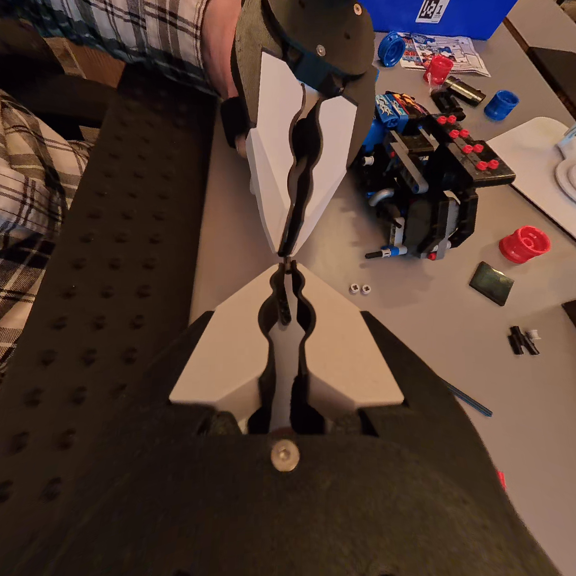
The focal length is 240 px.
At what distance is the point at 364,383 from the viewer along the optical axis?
0.223 ft

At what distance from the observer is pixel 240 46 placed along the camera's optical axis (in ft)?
0.397

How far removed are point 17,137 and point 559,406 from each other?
45.5 centimetres

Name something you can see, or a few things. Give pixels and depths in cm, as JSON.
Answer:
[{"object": "black beam", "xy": [284, 307], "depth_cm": 19.0}]

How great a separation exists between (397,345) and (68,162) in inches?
11.76

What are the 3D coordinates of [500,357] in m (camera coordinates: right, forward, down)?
(0.173, 0.197, 0.057)

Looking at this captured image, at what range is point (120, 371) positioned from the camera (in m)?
0.146

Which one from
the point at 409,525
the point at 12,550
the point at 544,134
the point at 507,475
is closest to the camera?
the point at 409,525

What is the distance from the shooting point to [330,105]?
0.471 ft

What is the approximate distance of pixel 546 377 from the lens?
0.193 m

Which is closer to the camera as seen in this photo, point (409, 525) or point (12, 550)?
point (409, 525)

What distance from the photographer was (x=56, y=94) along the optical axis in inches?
14.83

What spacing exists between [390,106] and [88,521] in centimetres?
28.4

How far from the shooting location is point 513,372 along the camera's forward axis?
192 millimetres

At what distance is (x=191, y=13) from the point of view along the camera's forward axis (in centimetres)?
19.4

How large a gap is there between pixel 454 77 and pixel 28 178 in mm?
499

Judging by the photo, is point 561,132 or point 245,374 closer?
point 245,374

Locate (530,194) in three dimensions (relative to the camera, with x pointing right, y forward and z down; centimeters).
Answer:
(27.2, 27.1, -10.4)
